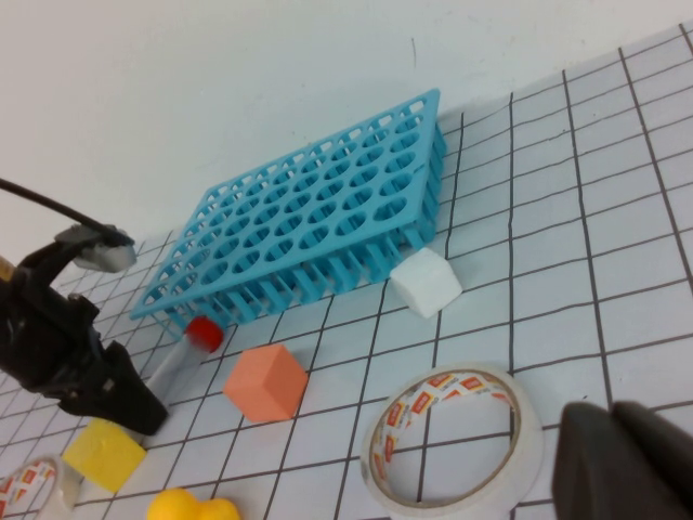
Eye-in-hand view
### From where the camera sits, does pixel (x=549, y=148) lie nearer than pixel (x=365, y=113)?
yep

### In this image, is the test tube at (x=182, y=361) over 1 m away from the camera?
nope

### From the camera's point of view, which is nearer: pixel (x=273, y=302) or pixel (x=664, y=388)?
pixel (x=664, y=388)

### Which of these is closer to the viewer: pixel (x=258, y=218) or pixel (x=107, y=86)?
pixel (x=258, y=218)

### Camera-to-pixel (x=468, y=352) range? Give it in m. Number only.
0.384

